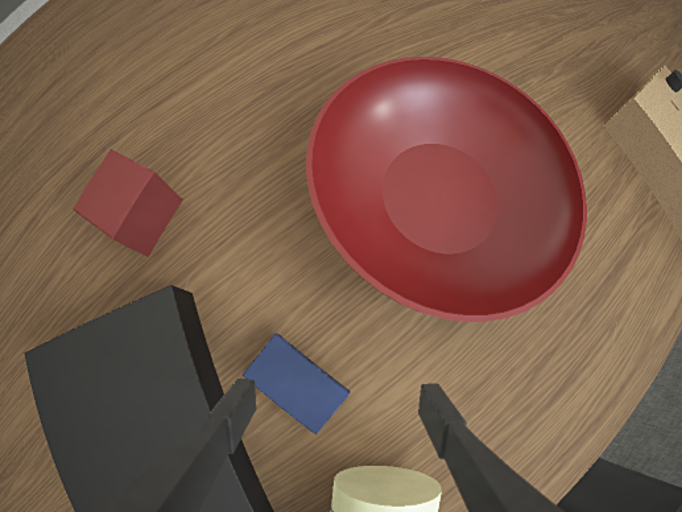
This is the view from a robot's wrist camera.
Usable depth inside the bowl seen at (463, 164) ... 4.2 cm
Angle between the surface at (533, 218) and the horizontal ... 36°
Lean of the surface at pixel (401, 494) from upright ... 0°
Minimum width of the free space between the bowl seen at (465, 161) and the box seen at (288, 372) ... 5.7 cm
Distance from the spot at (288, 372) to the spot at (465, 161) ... 18.1 cm
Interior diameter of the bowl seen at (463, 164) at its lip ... 16.5 cm
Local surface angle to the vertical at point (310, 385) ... 90°
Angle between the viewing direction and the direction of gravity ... 14°
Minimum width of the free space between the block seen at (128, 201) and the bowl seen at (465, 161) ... 8.9 cm
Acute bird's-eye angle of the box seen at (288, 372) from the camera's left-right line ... 38°
